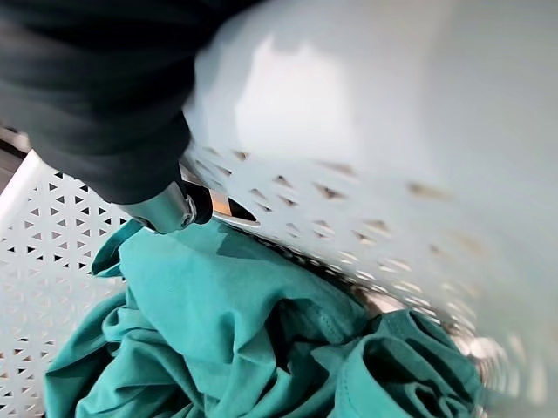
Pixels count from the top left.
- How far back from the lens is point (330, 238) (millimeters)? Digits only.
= 96
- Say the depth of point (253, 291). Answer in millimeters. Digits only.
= 123
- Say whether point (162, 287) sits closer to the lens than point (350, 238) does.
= No.
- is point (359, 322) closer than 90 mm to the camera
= No.
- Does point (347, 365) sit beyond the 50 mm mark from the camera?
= Yes.
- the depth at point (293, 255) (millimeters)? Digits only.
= 135
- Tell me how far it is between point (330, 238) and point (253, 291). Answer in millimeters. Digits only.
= 47
